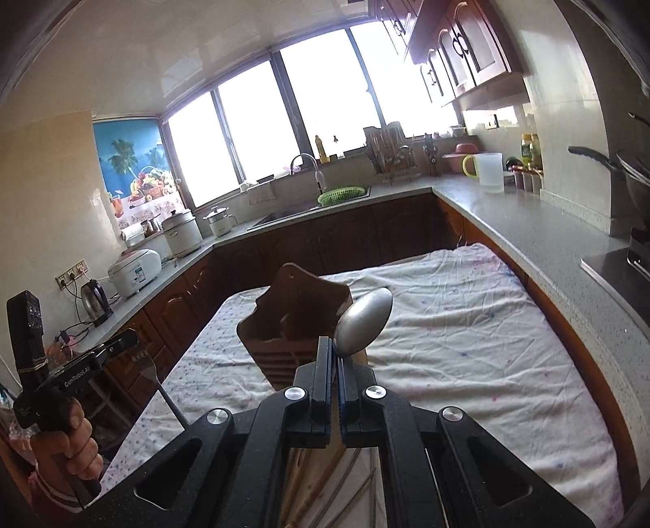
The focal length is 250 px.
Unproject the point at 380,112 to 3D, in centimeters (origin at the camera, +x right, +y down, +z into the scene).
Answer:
(39.6, -130.4, 161.8)

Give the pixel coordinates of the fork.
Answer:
(152, 374)

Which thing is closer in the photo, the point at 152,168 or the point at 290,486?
the point at 290,486

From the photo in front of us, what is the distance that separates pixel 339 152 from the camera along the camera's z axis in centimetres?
176.0

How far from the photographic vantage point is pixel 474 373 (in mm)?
286

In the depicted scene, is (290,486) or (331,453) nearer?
(290,486)

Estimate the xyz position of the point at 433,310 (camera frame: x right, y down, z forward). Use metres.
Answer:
(0.191, 0.058, 0.431)

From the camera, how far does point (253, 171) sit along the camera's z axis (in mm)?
2034

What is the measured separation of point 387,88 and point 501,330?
1992 mm

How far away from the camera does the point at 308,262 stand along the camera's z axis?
5.006 feet

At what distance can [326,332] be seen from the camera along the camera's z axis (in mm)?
295

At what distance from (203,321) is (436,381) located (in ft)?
4.673

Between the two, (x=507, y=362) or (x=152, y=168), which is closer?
(x=507, y=362)

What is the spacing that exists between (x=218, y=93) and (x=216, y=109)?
0.589 feet

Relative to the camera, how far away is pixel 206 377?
17.38 inches

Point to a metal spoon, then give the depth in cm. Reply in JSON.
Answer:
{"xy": [364, 321], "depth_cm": 10.9}

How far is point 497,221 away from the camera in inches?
22.38

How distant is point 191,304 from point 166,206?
4.137 ft

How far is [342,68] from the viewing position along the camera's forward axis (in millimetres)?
1482
